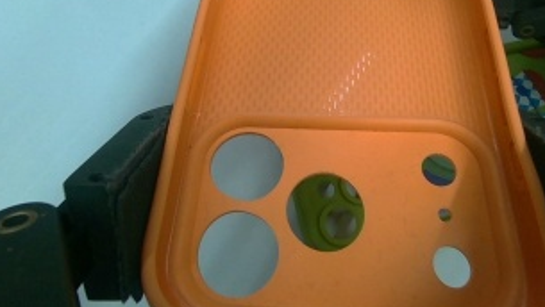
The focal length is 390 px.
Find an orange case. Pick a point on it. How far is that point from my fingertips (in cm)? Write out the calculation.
Where the fingertips would meet: at (333, 127), depth: about 11.4 cm
Orange case: at (345, 58), depth: about 10.0 cm
Forward = object depth - fingertip depth = 10.0 - 11.4 = -1.4 cm
Right of the fingertips: about 0.2 cm
Down from the fingertips: about -1.9 cm
Distance = sqrt(forward^2 + right^2 + down^2) = sqrt((-1.4)^2 + 0.2^2 + (-1.9)^2) = 2.4 cm
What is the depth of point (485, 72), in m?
0.095
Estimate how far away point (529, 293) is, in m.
0.074
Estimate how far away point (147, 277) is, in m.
0.073
